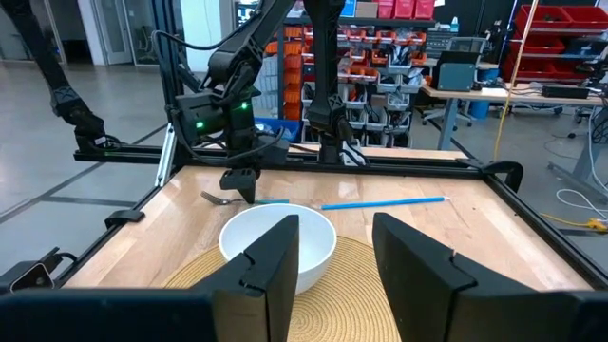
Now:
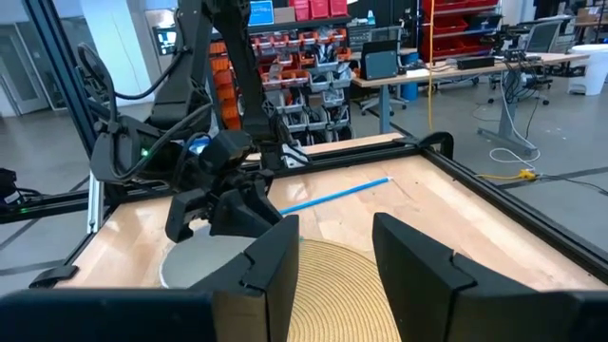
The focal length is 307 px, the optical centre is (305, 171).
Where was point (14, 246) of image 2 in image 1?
[86, 180]
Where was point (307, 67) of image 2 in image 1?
[377, 66]
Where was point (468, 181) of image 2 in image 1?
[529, 218]
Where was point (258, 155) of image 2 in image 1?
[318, 146]
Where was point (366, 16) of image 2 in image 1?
[449, 22]
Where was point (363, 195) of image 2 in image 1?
[415, 208]
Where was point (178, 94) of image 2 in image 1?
moved
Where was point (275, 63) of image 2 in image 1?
[346, 56]
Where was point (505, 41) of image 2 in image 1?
[606, 73]
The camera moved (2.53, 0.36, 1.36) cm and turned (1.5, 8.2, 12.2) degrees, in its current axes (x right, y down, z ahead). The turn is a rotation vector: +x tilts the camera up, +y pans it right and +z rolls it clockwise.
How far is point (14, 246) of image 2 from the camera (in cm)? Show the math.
Same point in image 1: (86, 180)
Lens distortion: small
Corrected for the turn = (86, 180) rotated by (-1.5, -8.2, -12.2) degrees = (20, 247)
Disparity in x = 20 - 14 = 6 px, too small to triangulate
Depth by eye ~ 206.3 cm
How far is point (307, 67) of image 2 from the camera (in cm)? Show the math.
Same point in image 1: (377, 66)
Lens distortion: small
Corrected for the turn = (377, 66) rotated by (-1.5, -8.2, -12.2) degrees = (310, 69)
Disparity in x = 310 - 307 = 3 px, too small to triangulate
Depth by eye ~ 216.0 cm
